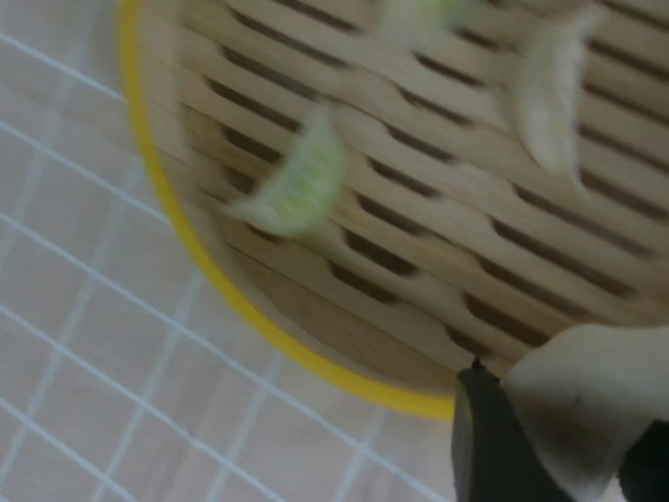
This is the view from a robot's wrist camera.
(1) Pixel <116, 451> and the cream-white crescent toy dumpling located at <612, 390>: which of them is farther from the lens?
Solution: pixel <116, 451>
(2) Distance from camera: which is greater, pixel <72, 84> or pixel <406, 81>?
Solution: pixel <72, 84>
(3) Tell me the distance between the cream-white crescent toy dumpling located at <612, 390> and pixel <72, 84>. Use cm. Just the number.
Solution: 27.0
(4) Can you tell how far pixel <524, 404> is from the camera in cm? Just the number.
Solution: 11.5
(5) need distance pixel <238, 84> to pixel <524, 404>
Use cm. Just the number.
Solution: 17.7
